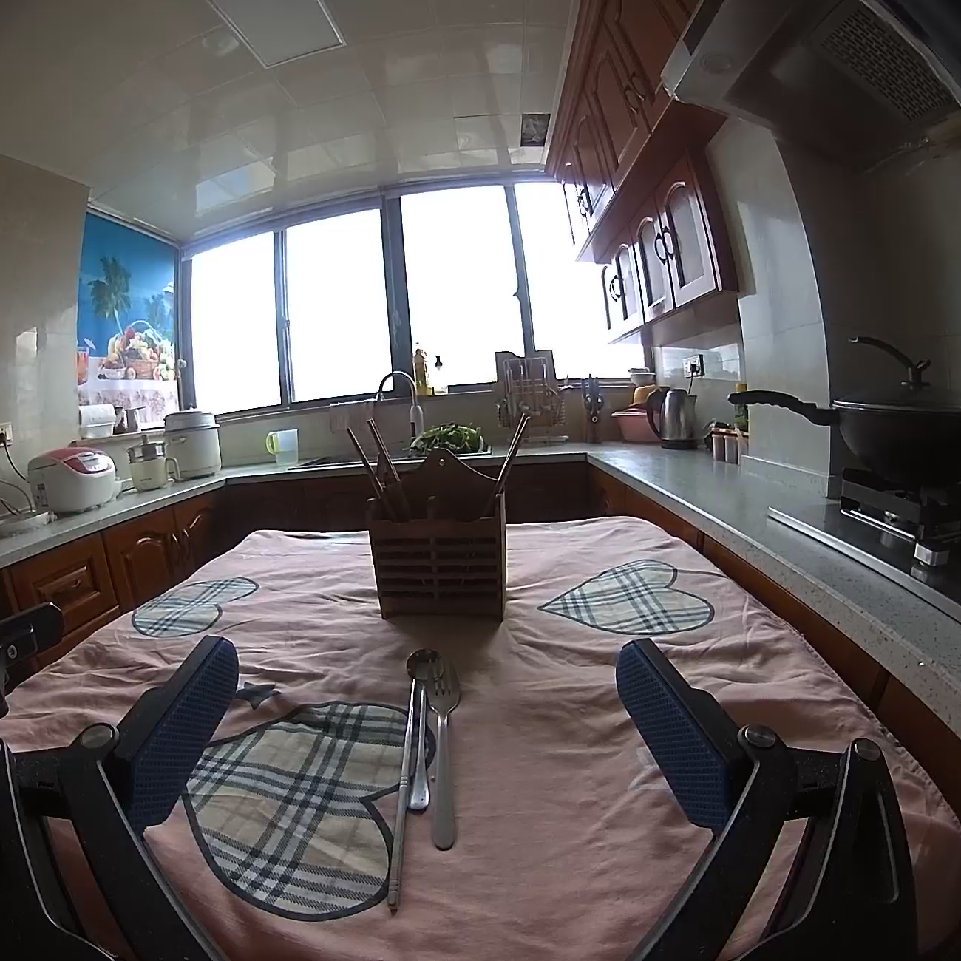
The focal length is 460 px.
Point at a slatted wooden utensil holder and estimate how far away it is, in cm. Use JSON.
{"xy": [433, 565], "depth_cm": 49.8}
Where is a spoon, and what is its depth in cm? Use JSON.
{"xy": [420, 662], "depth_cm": 39.3}
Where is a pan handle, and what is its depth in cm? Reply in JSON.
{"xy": [811, 408], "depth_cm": 50.8}
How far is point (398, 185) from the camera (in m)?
2.08
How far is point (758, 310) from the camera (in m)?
0.78
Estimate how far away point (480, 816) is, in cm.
22.4
